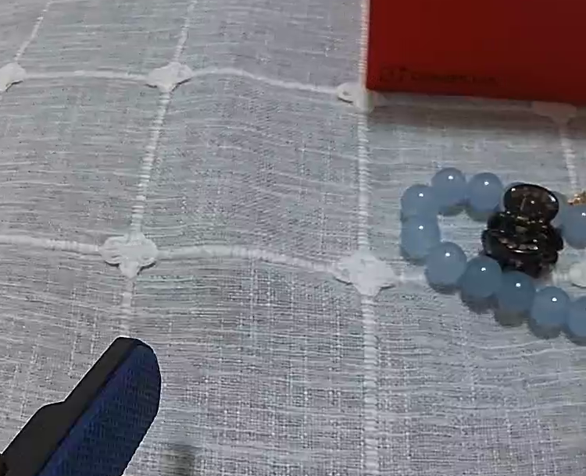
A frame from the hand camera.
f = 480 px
[request] Camera-to-surface at 417,64 range?
[reply] 18.6 centimeters
[request] What distance separates the surface at 181,114 from the camera?
[reply] 19.6 centimeters
[request] Give me the range from the camera to the surface at 400,30.
[reply] 17.3 centimeters
